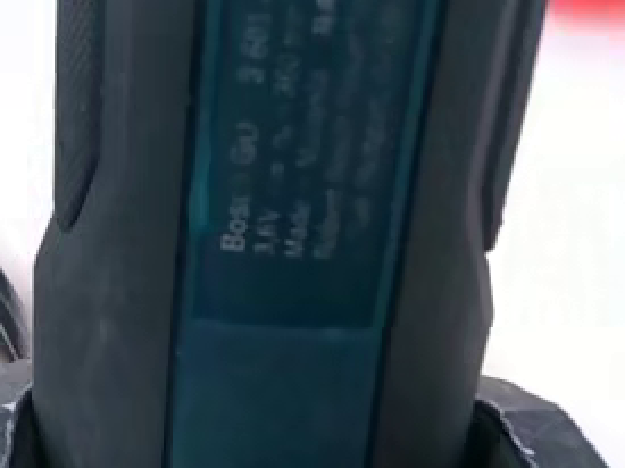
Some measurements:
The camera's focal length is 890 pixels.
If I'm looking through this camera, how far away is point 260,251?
60 millimetres.
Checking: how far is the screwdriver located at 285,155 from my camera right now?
59 millimetres.
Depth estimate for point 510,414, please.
75 millimetres.
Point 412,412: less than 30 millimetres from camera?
Nope.
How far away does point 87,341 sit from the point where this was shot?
63 millimetres.
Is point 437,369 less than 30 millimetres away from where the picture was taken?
Nope.
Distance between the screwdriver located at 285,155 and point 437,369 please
20 millimetres.
